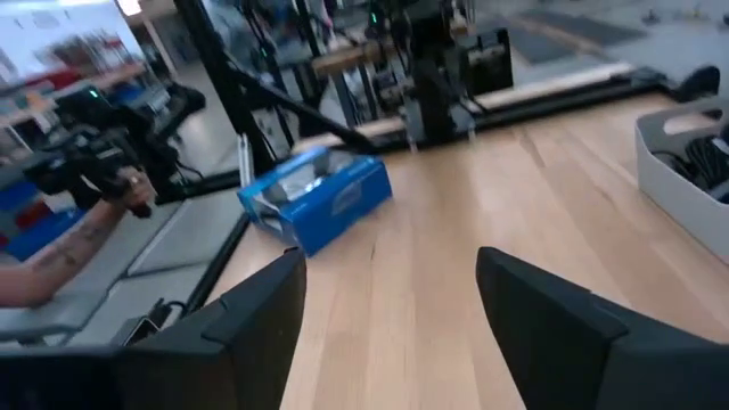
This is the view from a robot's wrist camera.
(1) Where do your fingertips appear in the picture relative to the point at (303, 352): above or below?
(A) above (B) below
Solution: A
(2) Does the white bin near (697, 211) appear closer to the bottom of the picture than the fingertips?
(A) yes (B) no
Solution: B
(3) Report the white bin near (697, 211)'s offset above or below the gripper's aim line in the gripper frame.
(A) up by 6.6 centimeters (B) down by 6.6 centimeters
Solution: B
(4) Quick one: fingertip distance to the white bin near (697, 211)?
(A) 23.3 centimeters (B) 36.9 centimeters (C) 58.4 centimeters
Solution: B
